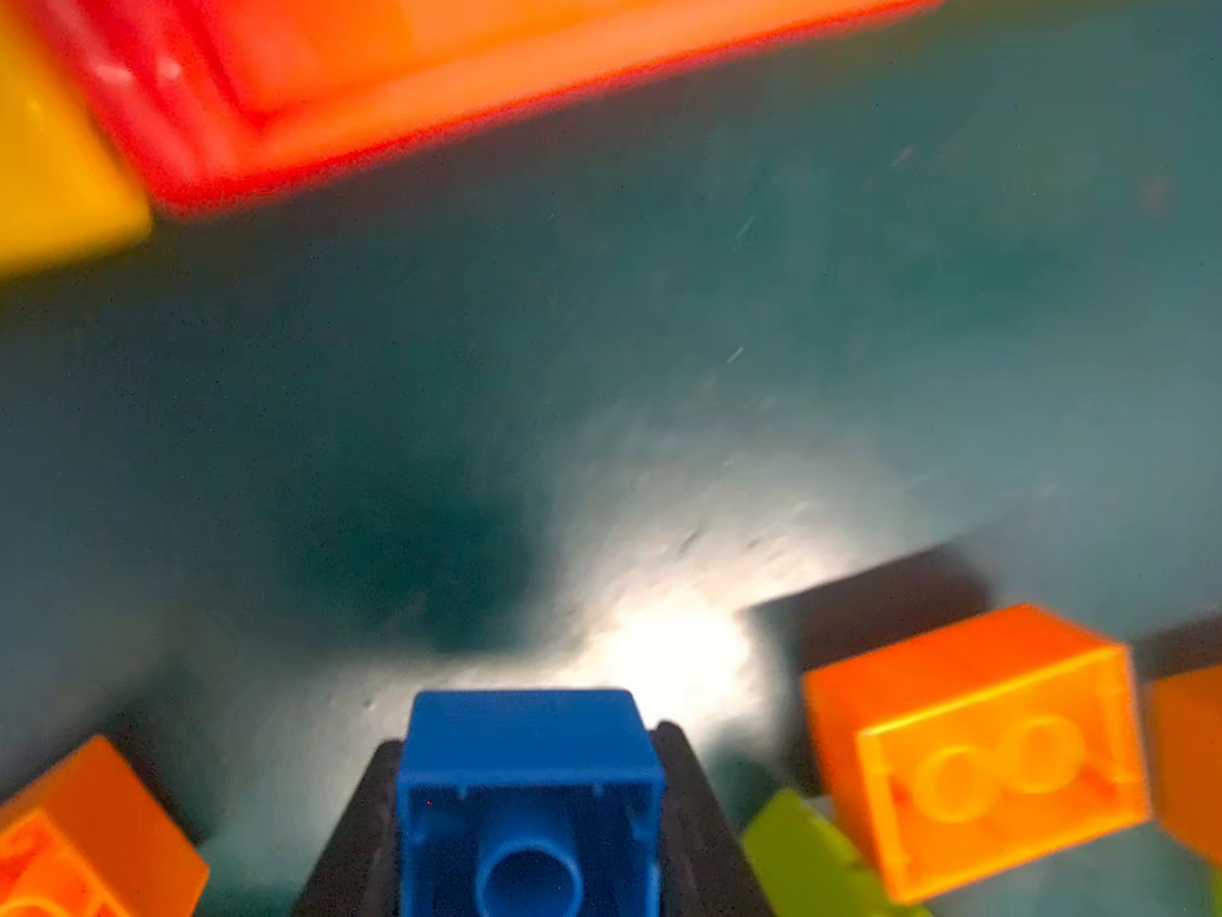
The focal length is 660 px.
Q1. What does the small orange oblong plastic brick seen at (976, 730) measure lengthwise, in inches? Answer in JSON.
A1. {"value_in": 2.2}

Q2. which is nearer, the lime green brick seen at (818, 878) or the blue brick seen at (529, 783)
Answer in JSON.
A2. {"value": "blue brick"}

